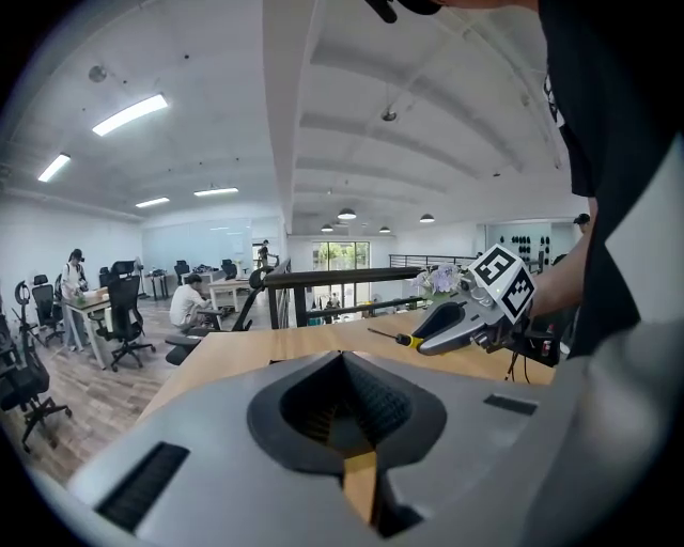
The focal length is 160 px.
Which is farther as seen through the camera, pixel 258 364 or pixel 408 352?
pixel 408 352

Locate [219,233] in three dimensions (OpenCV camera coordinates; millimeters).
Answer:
(-3788, -1250, 4236)

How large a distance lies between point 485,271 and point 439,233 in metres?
7.202

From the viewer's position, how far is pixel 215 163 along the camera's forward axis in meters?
3.092

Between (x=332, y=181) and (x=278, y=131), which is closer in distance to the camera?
(x=278, y=131)

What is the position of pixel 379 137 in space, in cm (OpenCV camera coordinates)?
(85.2, -306.3, 293.4)

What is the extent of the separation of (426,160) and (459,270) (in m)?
4.871

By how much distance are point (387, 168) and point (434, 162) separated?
4.549 ft

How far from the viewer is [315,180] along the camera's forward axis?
14.988 feet

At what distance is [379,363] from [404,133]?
4.351 meters

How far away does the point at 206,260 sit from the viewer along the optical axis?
4.057 metres

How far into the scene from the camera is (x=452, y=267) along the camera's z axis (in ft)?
1.635

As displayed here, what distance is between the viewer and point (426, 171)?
415.5 centimetres

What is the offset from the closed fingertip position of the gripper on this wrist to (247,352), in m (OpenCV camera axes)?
(-0.377, 0.254, 0.433)

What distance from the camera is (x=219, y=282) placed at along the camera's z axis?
2040 mm

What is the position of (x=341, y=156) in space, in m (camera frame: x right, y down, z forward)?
(-0.010, -3.008, 3.606)

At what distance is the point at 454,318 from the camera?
236mm

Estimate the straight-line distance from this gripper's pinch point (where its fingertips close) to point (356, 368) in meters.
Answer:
0.020

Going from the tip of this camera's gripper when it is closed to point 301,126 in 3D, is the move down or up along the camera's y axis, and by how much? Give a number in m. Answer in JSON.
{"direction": "up", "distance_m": 3.002}

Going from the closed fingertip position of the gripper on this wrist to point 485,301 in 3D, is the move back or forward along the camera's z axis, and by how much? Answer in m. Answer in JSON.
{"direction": "forward", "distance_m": 0.073}

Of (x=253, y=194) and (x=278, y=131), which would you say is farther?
(x=253, y=194)

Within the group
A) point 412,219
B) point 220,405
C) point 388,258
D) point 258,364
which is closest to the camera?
point 220,405

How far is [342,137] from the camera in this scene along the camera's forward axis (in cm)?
293.5

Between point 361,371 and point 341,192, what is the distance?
6.044 meters

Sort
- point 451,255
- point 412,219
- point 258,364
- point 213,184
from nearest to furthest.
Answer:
point 258,364, point 213,184, point 451,255, point 412,219

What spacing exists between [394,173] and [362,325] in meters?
5.125

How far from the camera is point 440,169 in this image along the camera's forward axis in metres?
3.964
